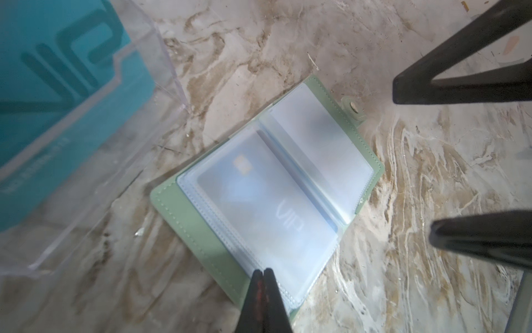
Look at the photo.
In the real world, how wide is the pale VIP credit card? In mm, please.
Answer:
60
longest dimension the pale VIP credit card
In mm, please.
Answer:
95
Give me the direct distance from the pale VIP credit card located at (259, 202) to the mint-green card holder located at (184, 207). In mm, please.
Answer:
43
